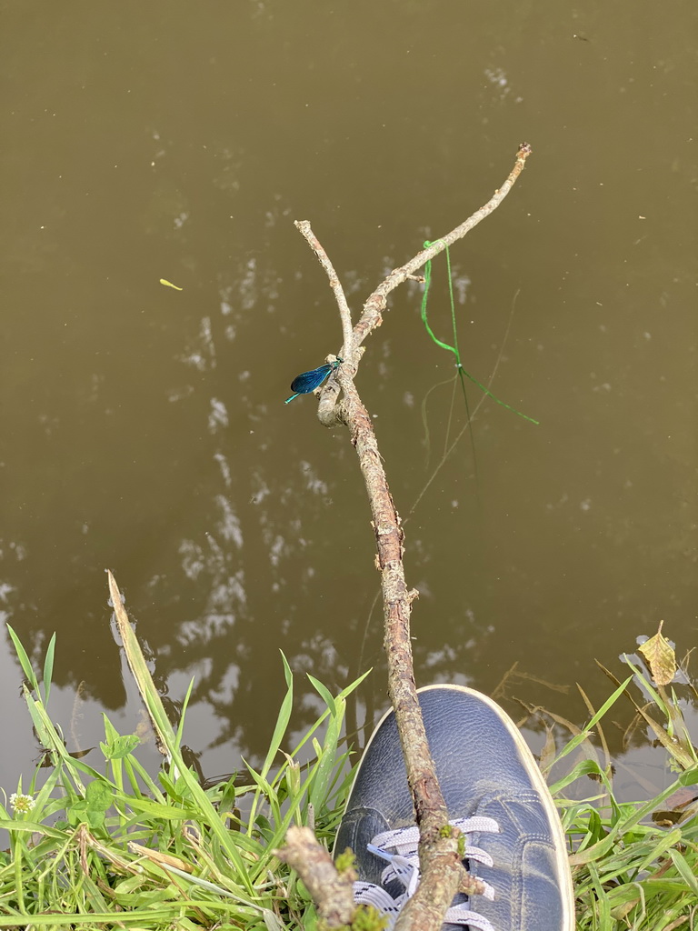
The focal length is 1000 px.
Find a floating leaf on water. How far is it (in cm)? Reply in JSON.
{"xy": [660, 657], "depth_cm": 62.7}
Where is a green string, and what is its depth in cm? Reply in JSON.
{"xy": [455, 334], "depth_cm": 70.8}
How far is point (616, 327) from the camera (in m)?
0.705
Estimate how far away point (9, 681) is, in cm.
65.6
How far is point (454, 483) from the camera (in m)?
0.683
